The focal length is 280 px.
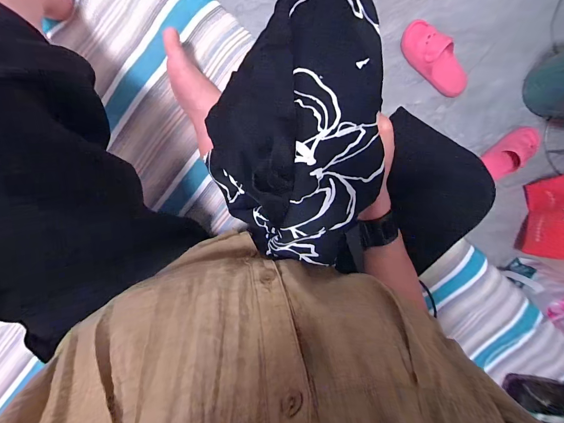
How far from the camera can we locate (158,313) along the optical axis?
0.665 ft

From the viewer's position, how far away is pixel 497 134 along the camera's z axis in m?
0.991

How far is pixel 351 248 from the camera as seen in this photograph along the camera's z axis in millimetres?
321

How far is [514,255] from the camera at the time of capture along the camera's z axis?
1133 millimetres

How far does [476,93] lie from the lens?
938mm

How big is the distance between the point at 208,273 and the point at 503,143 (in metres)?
1.177

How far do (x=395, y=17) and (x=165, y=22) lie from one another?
0.823 m

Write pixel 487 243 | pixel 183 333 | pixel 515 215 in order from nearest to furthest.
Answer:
pixel 183 333
pixel 515 215
pixel 487 243

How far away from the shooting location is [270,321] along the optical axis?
215mm

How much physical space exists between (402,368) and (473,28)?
1.169m

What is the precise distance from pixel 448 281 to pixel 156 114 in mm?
627

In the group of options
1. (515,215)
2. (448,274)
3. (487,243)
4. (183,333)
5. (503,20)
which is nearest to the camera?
(183,333)

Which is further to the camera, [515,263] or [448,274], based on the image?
[515,263]

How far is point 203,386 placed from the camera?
0.562 ft

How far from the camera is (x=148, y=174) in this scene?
1.633 feet

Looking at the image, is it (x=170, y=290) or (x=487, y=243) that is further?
(x=487, y=243)

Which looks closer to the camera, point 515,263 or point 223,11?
point 223,11

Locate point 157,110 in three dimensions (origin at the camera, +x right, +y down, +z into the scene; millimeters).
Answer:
(-207, -170, 477)

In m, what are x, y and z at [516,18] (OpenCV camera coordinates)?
(0.755, -0.619, 0.849)

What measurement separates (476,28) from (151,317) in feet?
4.070

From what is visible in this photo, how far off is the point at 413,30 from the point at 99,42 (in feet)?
2.843

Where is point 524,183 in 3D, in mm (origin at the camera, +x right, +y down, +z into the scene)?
(922, -105, 1021)

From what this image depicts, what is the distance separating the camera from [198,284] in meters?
0.233
